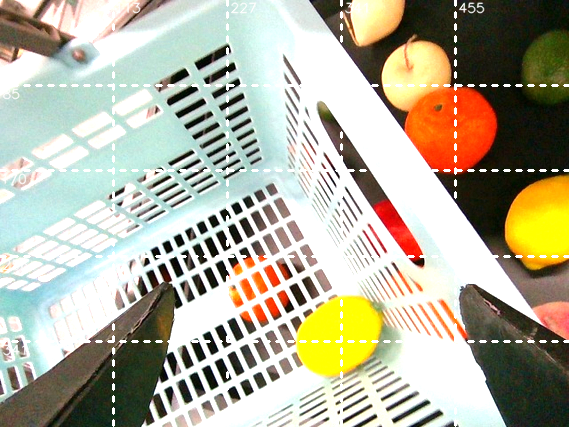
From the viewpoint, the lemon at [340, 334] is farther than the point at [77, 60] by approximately 100 millimeters.
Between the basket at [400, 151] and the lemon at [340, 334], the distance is 174 millimeters.
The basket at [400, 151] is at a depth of 158 millimeters.
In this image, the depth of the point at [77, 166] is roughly 244 millimeters.
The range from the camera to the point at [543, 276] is 333 millimeters.
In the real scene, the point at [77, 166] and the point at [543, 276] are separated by 410 millimeters, point to point.
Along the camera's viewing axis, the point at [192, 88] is 287 millimeters out.
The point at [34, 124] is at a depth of 197 millimeters.
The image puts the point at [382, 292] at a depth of 273 millimeters.
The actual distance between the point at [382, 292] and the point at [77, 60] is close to 247 millimeters.
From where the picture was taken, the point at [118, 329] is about 77 millimeters away.
